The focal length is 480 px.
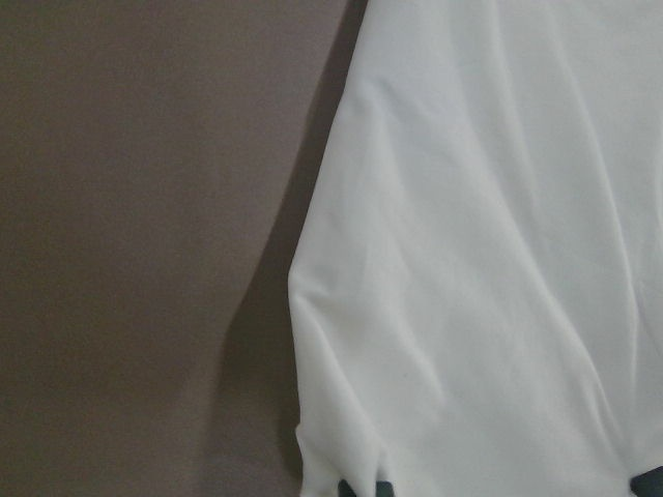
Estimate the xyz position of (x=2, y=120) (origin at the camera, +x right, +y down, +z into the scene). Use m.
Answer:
(-0.100, -0.040, 0.145)

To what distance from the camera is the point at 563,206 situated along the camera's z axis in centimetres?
24.5

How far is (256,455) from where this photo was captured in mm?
171

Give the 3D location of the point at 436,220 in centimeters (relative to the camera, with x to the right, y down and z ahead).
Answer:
(4.6, -1.4, 21.1)

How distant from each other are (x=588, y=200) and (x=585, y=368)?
0.087m

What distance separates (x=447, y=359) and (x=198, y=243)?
0.115 metres

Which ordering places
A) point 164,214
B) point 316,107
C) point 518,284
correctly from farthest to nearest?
point 518,284
point 316,107
point 164,214

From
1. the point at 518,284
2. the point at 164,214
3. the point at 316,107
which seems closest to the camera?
the point at 164,214

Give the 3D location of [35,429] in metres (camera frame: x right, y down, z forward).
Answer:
(-0.089, 0.053, 0.143)

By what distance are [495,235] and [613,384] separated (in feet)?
0.357

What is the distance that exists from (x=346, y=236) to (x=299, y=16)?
0.292 ft

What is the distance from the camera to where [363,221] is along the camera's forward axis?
0.195 m

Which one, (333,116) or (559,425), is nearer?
(333,116)

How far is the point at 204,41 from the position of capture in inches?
6.81

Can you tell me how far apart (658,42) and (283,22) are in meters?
0.245

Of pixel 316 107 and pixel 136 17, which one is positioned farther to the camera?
pixel 316 107

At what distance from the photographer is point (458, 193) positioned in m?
0.217

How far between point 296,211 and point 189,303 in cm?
5.2

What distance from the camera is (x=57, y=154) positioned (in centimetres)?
15.1

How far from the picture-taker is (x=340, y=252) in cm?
18.9

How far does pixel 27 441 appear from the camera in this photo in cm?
14.2

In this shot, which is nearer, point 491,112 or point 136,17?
point 136,17

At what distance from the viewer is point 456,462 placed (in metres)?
0.206
